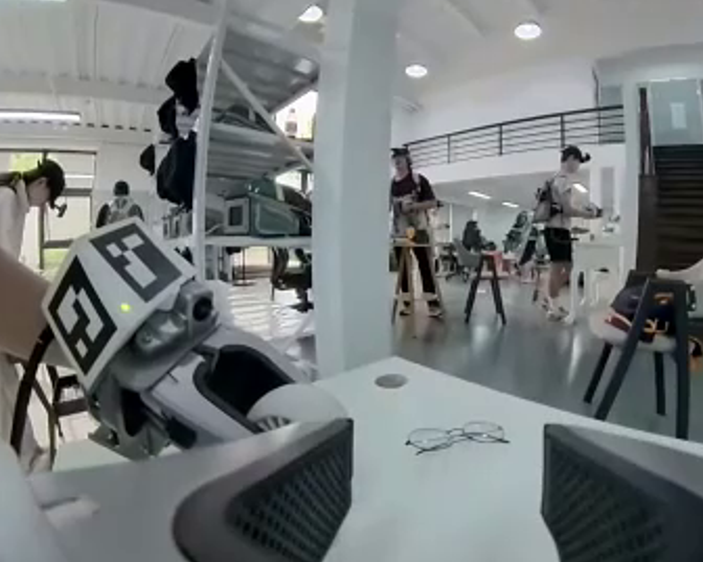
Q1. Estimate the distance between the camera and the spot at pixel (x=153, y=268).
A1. About 21 centimetres.

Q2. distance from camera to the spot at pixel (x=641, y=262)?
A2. About 167 centimetres.

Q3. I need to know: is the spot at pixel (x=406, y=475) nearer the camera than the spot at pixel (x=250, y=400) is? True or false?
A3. False.

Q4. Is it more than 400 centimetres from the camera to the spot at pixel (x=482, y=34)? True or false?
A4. True.

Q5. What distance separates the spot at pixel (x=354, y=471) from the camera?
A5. About 33 centimetres.

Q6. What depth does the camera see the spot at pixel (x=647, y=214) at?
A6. About 161 centimetres.

